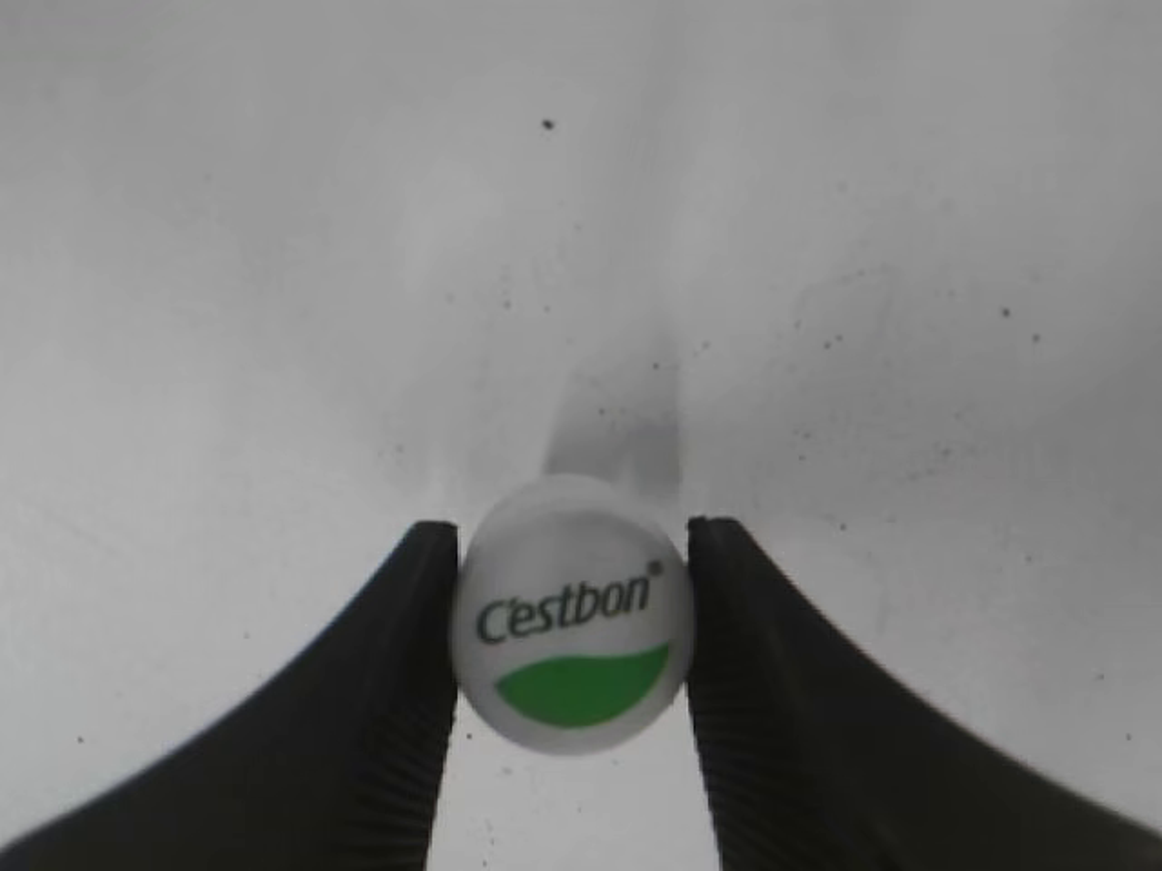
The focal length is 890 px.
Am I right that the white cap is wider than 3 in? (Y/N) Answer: N
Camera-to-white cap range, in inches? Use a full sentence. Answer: Relative to the camera, the white cap sits at a depth of 4.1 in.
